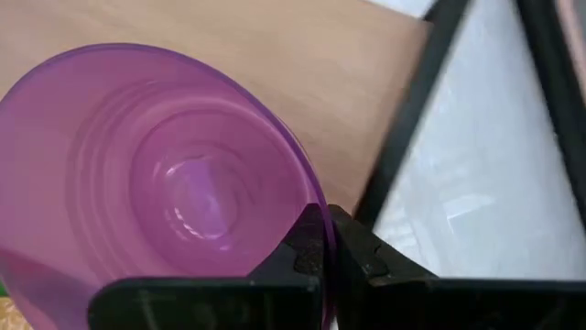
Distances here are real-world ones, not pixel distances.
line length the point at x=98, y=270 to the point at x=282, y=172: 4.0 inches
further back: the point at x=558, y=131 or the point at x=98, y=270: The point at x=558, y=131
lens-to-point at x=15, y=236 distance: 5.1 inches
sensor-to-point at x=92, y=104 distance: 4.8 inches
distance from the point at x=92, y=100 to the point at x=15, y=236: 2.8 inches
